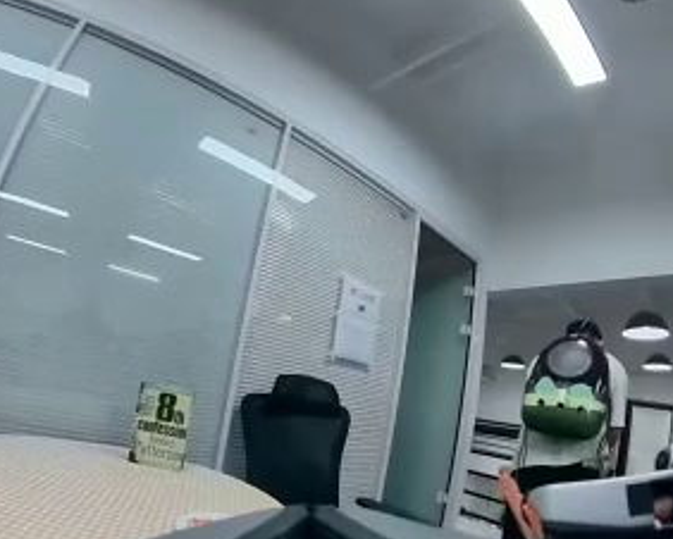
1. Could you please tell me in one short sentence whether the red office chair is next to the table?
The office chair next to the table is actually black, not red.
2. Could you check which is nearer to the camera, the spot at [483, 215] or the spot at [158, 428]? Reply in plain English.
The spot at [158, 428] sits closer.
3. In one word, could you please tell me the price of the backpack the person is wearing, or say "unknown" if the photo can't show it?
Unknown
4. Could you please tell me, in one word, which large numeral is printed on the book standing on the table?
8
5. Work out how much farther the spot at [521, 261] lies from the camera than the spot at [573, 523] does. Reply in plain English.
Around 8.7 feet deeper.
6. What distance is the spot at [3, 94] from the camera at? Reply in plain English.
Roughly 3.2 feet from the viewpoint.
